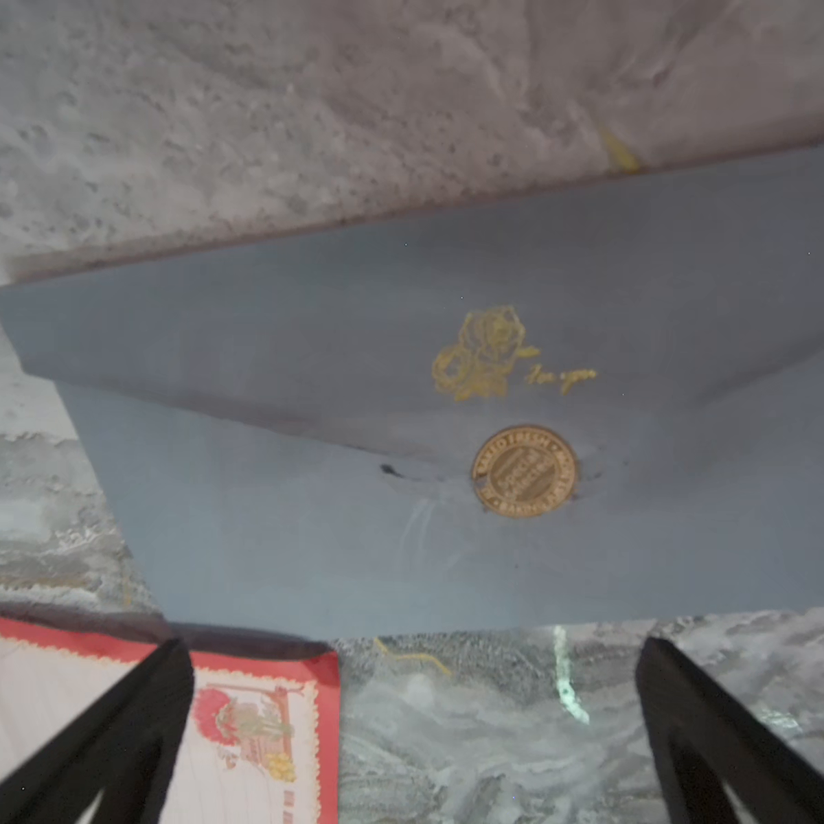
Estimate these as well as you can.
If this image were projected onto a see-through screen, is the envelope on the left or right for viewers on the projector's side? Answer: right
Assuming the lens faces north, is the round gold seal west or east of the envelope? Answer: west
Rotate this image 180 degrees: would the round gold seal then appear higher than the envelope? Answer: yes
